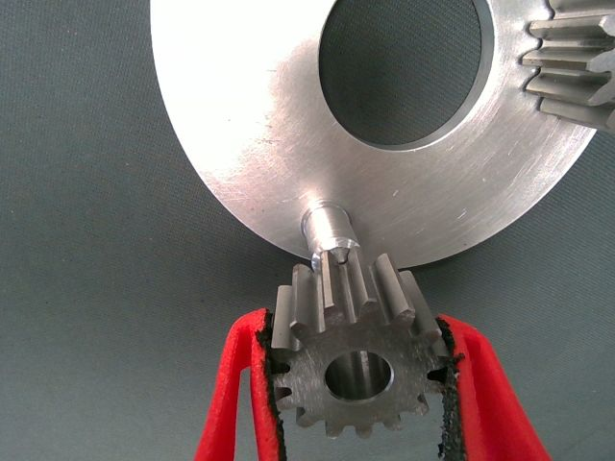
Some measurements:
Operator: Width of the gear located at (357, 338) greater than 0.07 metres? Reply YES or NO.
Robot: NO
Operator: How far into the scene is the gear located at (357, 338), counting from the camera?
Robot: 0.078 metres
